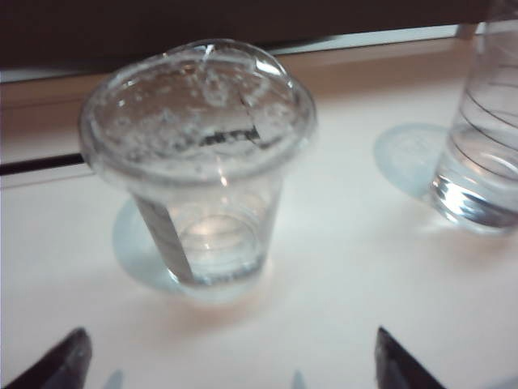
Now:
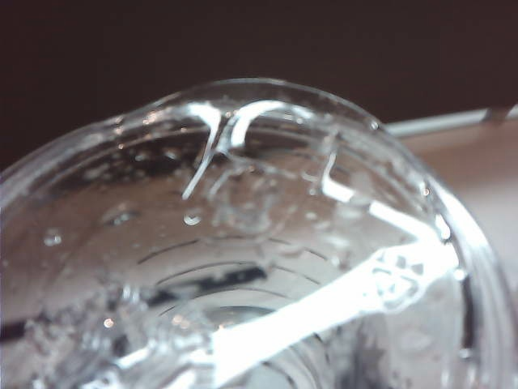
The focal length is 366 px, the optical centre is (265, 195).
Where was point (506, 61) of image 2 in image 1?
out of view
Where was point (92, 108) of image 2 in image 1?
out of view
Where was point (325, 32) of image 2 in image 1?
out of view
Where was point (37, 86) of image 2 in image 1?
out of view
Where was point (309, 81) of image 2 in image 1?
out of view
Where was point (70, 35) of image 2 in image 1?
out of view
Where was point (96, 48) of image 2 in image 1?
out of view
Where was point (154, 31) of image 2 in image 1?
out of view
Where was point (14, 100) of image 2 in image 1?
out of view
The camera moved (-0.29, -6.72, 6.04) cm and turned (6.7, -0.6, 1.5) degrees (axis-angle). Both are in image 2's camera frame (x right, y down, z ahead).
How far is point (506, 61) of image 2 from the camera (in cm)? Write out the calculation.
In image 1: out of view, so can't triangulate
Depth ≈ 36.5 cm
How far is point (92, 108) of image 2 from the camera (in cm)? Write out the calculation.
In image 1: out of view, so can't triangulate
Depth ≈ 28.3 cm
